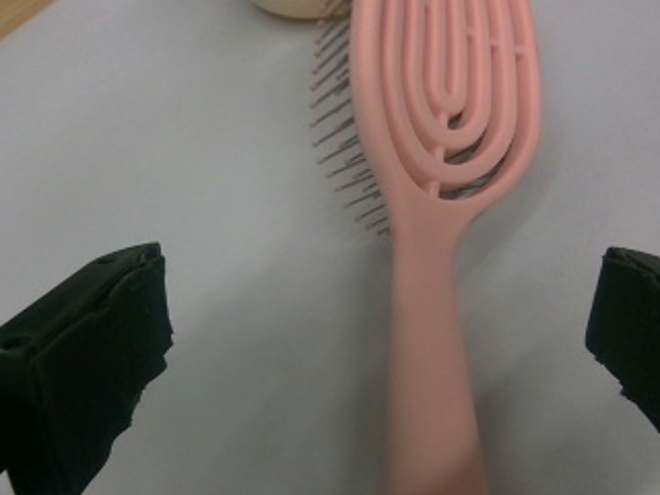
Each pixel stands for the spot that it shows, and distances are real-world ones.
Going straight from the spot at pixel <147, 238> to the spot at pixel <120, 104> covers 8.1cm.
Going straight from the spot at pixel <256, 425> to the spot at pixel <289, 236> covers 6.5cm.
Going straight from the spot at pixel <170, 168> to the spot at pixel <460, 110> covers 12.4cm.
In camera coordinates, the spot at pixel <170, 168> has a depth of 19.2cm.
